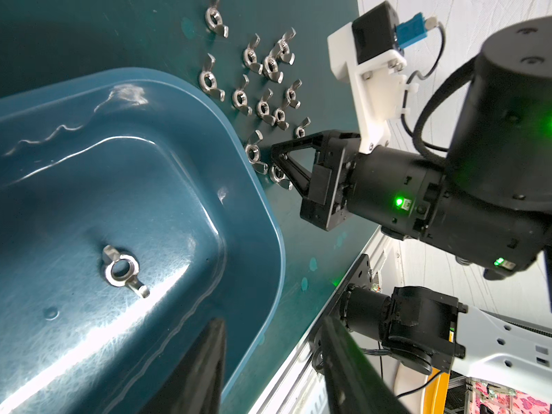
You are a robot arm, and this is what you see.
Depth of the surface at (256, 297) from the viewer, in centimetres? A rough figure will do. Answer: Roughly 18 centimetres.
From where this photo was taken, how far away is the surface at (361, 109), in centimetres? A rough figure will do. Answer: I'd say 17 centimetres.
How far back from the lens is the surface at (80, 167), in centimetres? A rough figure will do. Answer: The surface at (80, 167) sits about 14 centimetres away.
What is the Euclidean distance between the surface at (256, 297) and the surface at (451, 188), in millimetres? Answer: ~151 millimetres
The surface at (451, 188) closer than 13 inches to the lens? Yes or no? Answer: yes
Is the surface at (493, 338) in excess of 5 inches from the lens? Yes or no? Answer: yes
